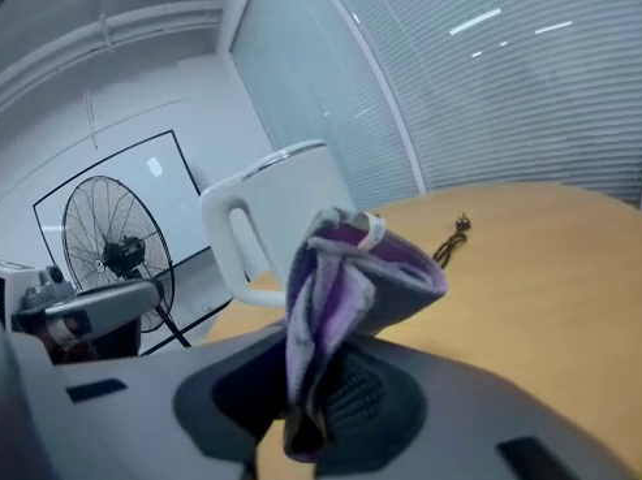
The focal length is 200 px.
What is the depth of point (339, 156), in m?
1.092
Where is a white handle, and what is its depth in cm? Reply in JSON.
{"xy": [220, 199], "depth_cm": 20.5}
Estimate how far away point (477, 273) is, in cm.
26.5
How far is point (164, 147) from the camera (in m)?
1.180
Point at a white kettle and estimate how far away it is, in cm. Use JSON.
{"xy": [298, 181], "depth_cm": 20.9}
